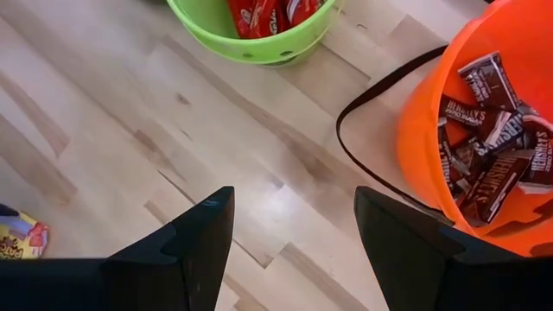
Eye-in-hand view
- Project the fingertip-to-dark brown candy bar at 482,73 vector onto the approach axis: how long is it? Roughly is fine.
- About 17 centimetres.
- Give the end-effector-frame move to the orange bucket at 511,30, all three parts. Roughly is fine.
- 16 centimetres to the right, 7 centimetres up and 13 centimetres forward in the hand's frame.
- How far do I shift left or right to line up with the dark brown candy bar at 482,73? Roughly is fine.
- 18 centimetres to the right, roughly.
